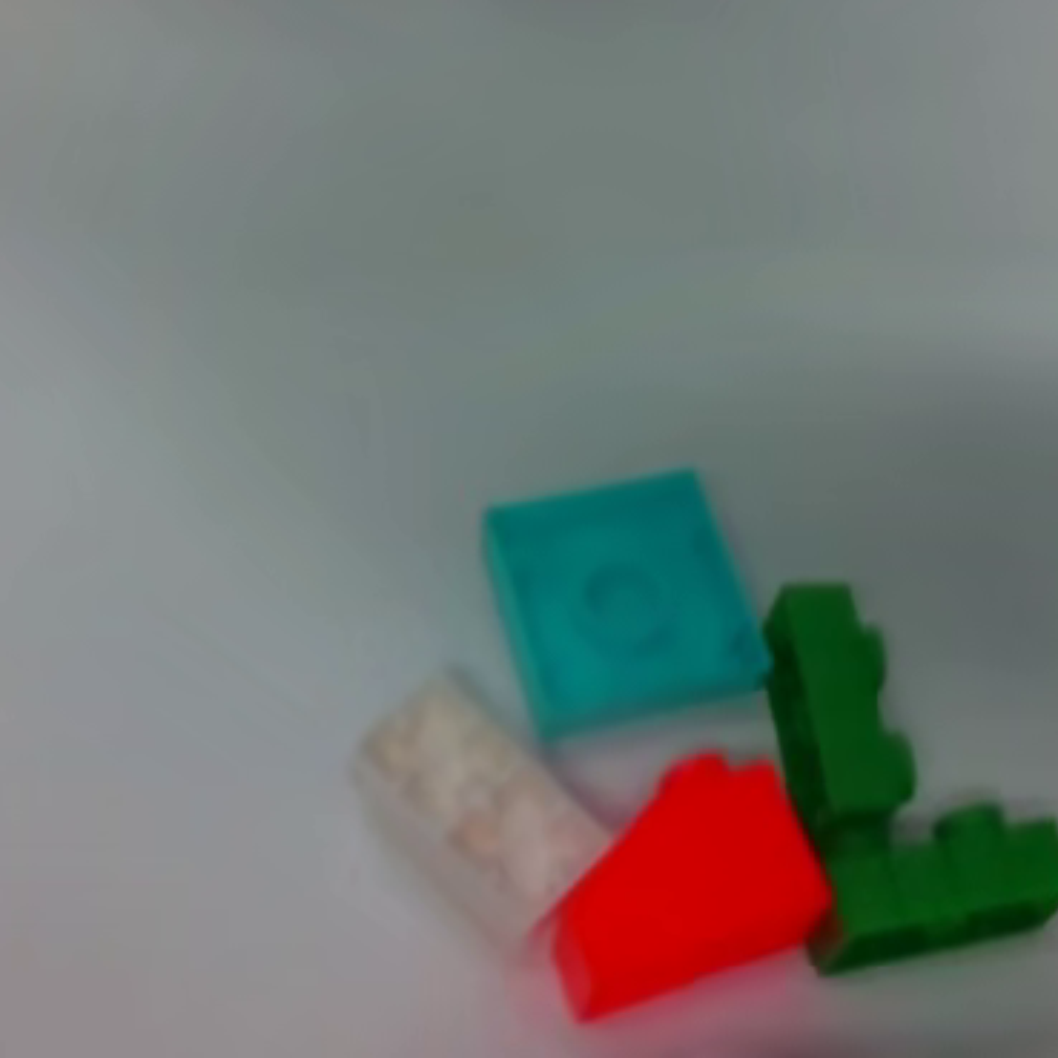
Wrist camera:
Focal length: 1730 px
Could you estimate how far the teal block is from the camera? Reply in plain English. The range from the camera to the teal block is 9 in.
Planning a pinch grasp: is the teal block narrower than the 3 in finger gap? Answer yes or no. yes
